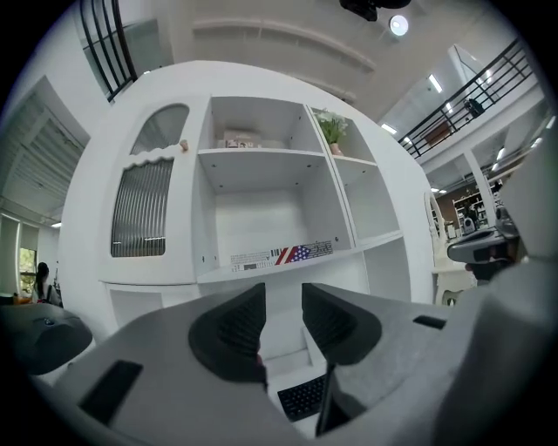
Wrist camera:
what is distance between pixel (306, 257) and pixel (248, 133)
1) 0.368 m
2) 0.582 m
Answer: 2) 0.582 m
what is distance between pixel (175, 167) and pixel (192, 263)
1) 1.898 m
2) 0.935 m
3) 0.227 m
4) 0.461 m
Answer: 3) 0.227 m
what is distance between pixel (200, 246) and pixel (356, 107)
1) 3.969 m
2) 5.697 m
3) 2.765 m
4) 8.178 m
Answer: 2) 5.697 m
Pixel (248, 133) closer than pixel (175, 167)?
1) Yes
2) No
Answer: 2) No
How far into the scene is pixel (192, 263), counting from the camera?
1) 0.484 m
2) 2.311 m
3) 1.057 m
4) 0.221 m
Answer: 4) 0.221 m
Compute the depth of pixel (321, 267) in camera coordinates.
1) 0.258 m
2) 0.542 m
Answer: 2) 0.542 m
